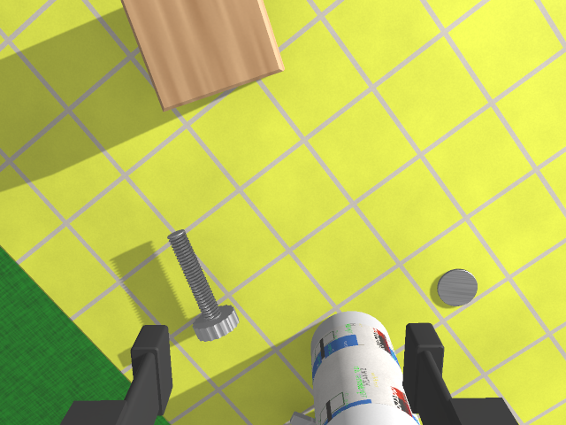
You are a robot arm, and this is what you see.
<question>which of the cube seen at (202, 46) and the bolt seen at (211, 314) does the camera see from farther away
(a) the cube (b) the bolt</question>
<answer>(b)</answer>
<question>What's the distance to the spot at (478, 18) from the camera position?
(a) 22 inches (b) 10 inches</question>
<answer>(b)</answer>
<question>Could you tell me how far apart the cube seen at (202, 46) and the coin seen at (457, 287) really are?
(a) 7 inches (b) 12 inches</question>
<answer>(a)</answer>
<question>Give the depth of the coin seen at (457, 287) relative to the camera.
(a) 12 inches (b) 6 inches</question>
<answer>(a)</answer>
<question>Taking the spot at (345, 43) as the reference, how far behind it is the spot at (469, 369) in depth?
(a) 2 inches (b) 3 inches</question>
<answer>(a)</answer>
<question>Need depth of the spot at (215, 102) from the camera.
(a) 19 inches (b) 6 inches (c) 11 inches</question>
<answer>(c)</answer>
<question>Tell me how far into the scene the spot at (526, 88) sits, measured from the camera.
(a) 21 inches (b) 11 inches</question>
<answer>(b)</answer>
